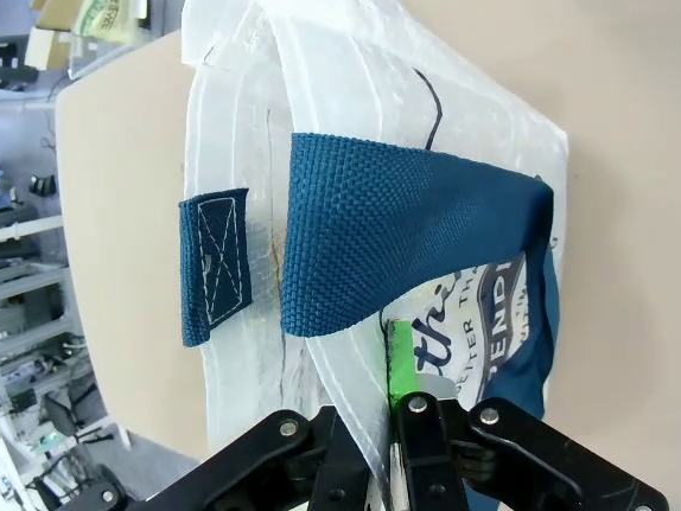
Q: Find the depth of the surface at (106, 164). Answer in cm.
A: About 54.1 cm
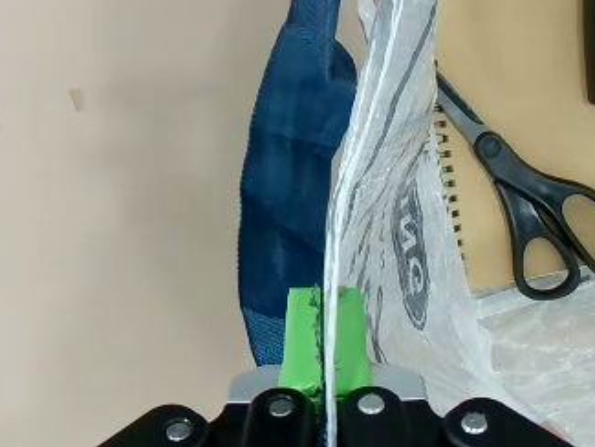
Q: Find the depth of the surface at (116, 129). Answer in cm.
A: About 36.5 cm
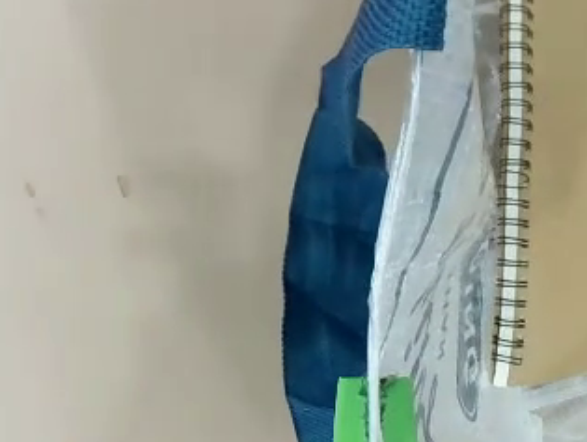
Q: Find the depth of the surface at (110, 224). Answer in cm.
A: About 37.8 cm
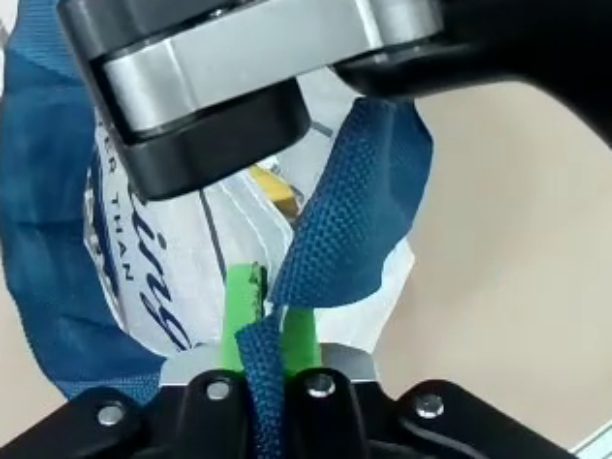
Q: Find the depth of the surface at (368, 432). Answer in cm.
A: About 10.9 cm
